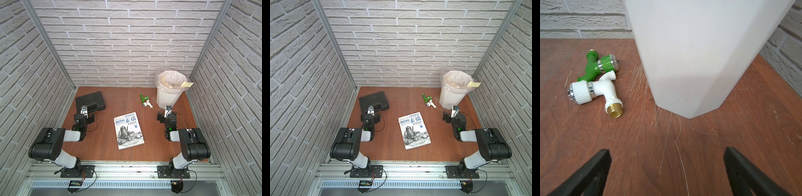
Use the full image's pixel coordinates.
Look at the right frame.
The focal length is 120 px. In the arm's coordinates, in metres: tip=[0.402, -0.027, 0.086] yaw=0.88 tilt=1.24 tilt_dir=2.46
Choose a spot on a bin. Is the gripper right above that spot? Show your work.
Bin: pixel (688, 45)
Spot straight below the gripper: (669, 178)
Offset right in the image ~ 0.018 m
Offset up in the image ~ 0.072 m
Image right, in the arm's axes = (cos(yaw), sin(yaw)) = (cos(0.88), sin(0.88)) = (0.637, 0.771)
Image up, in the arm's axes = (-sin(yaw), cos(yaw)) = (-0.771, 0.637)
Move = offset right * image right + offset up * image up = 0.018 * (0.637, 0.771) + 0.072 * (-0.771, 0.637) = (-0.044, 0.060) m
Target = tip + move = (0.402, -0.027) + (-0.044, 0.060) = (0.358, 0.033) m
Distance to move = sqrt((-0.044)**2 + 0.060**2) = 0.074 m
Lined up (within 0.02 m)? 0.074 >= 0.02, so no
